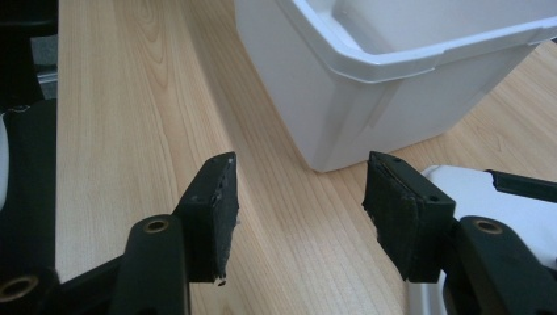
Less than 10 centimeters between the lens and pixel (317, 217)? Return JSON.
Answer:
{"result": false}
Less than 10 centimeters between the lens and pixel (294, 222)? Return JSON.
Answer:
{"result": false}
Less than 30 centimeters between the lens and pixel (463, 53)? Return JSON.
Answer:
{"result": true}
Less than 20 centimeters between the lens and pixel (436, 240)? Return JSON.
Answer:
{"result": true}
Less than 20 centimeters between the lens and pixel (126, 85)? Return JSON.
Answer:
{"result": false}
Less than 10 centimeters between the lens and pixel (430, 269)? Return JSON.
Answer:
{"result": true}
